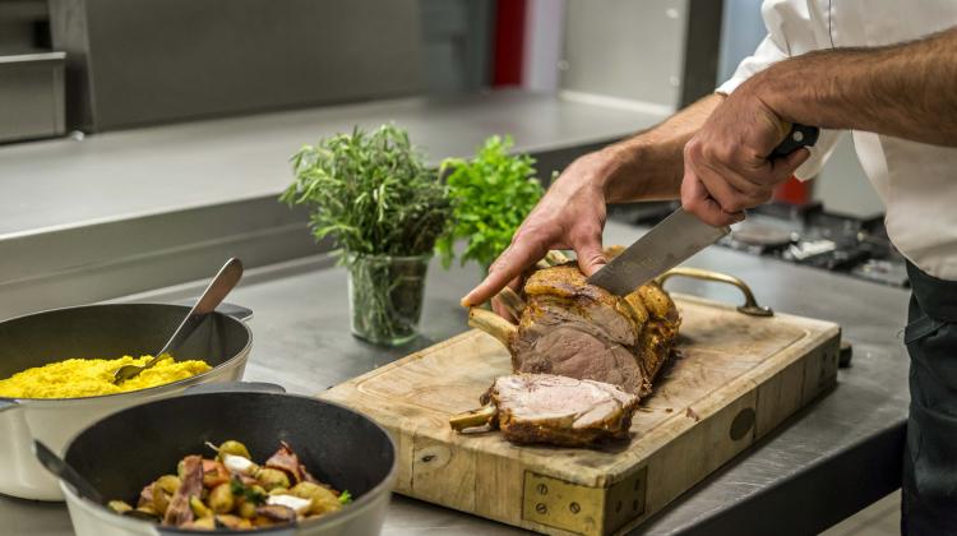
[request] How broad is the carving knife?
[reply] Around 0.04m
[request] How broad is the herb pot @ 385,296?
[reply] Around 0.09m
